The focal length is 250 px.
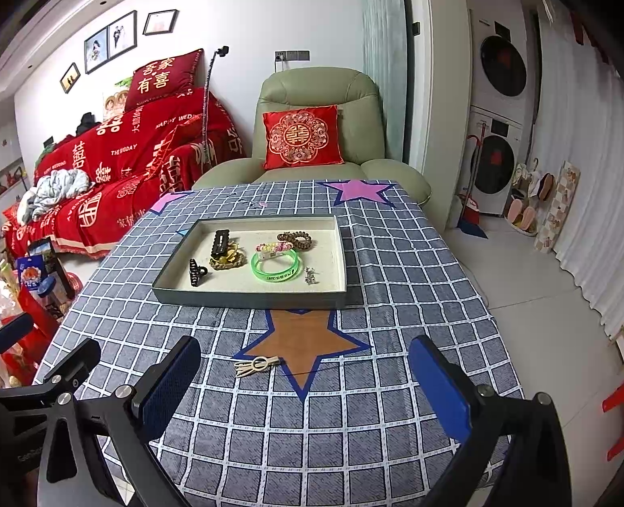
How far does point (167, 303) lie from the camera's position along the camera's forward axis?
334 mm

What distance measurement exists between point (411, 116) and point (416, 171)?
609mm

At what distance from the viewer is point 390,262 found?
0.412 m

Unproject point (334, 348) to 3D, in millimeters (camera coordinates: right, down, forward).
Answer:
(27, 114, 280)

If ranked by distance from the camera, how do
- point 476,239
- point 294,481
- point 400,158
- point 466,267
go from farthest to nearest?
point 476,239
point 400,158
point 466,267
point 294,481

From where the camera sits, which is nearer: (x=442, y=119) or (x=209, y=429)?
(x=209, y=429)

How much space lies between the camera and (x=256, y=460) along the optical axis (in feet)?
0.564

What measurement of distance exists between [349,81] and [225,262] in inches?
54.69

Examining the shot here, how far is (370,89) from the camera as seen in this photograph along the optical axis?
1.250 m

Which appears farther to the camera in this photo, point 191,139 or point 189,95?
point 189,95

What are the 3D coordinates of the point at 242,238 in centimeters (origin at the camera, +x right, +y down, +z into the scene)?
(-13.5, -3.1, 47.2)

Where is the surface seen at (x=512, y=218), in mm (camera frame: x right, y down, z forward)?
(1747, -339, 1621)

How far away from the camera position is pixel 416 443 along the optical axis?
178mm

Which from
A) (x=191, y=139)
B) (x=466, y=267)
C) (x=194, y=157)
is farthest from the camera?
(x=466, y=267)

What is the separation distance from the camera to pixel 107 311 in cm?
31.6

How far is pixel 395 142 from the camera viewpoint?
4.376 ft

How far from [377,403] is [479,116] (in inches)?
73.50

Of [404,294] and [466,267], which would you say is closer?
[404,294]

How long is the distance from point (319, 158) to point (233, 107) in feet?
3.395

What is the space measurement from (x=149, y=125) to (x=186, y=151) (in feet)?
2.772

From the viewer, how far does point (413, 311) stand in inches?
12.61

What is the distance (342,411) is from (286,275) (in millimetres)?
214

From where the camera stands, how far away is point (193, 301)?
32.7 cm
